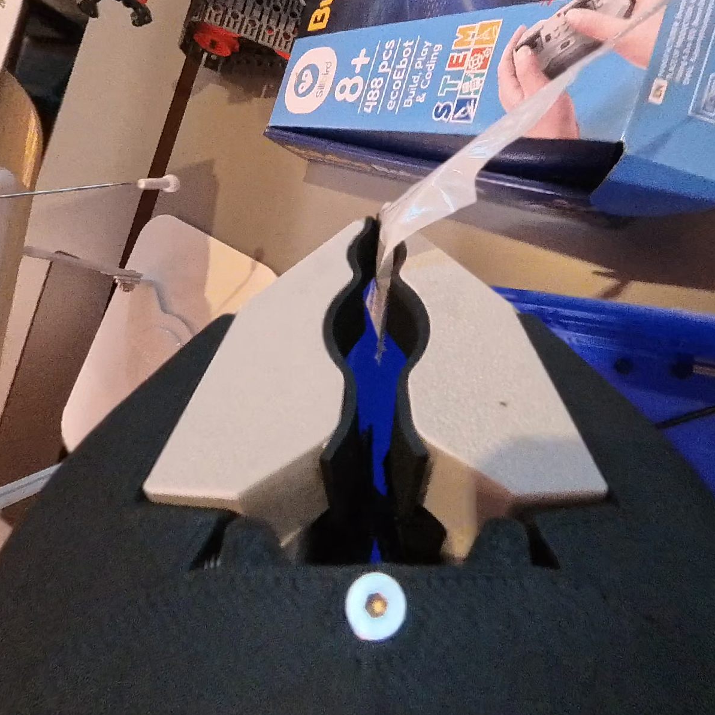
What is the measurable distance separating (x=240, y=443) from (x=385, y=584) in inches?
1.15

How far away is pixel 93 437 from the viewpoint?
76 millimetres

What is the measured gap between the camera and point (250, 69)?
1.215 feet

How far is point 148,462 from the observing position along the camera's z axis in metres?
0.073

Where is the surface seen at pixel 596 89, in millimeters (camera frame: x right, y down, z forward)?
(90, -102, 161)

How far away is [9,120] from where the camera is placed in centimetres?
23.7

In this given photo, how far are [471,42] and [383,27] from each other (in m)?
0.063

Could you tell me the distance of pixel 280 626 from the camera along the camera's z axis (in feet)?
0.177

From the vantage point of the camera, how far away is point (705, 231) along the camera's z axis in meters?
0.239

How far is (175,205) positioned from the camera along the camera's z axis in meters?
0.407

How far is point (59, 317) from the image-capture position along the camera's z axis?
47.3 centimetres

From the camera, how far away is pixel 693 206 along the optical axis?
0.181m

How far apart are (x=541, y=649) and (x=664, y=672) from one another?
0.011m

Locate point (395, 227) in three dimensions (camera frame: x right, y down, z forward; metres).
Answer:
(0.010, -0.033, 0.113)

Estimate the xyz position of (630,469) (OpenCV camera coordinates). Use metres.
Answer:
(0.038, 0.014, 0.069)
